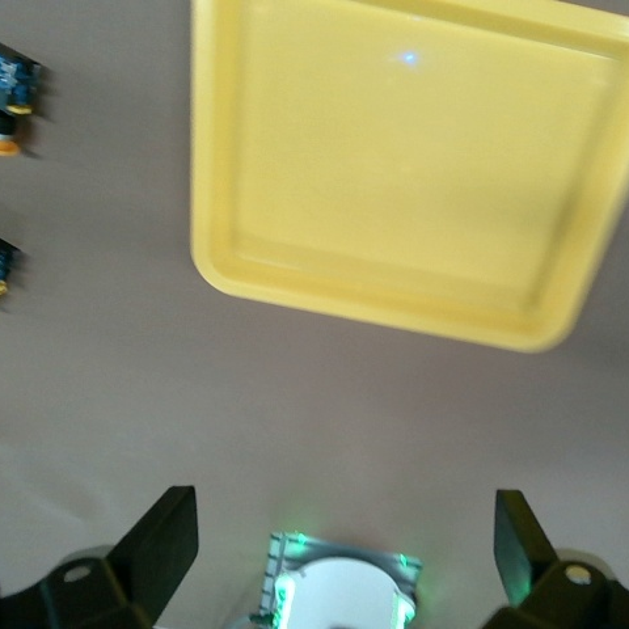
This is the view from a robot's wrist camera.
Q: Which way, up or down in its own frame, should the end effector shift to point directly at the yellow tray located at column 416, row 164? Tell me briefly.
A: Go up.
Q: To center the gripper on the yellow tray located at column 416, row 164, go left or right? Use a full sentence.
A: With respect to the fingers, the yellow tray located at column 416, row 164 is located on the right.
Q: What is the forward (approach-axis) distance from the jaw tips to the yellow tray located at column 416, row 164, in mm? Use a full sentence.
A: In the pointing direction, the distance still to close between the jaws and the yellow tray located at column 416, row 164 is 273 mm.
